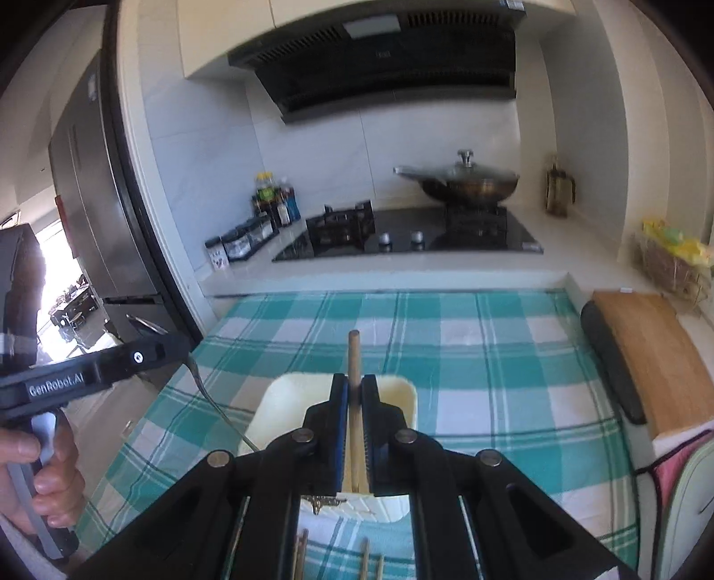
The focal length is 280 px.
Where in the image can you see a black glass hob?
(411, 241)

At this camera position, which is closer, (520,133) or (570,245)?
(570,245)

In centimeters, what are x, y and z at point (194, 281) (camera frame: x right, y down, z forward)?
(-50.0, -8.7, 76.6)

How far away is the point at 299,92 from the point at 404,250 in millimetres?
706

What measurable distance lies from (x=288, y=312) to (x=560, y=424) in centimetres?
59.0

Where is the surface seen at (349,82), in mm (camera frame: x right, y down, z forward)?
(-11, -768, 694)

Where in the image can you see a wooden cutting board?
(646, 352)

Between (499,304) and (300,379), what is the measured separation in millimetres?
430

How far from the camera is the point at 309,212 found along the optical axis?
3.825 ft

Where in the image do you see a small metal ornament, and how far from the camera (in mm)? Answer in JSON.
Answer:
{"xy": [323, 502], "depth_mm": 195}

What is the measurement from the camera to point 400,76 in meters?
0.650

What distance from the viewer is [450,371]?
16.10 inches

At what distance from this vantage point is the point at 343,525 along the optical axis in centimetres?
24.4

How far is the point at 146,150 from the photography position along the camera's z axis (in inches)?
20.05

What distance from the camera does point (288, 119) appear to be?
0.851m

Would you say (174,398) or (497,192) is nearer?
(174,398)

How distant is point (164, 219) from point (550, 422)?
38.74 inches

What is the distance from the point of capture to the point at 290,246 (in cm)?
85.7

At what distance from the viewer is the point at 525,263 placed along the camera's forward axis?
525 mm

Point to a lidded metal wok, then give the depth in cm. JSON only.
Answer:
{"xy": [464, 183], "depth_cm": 58.9}
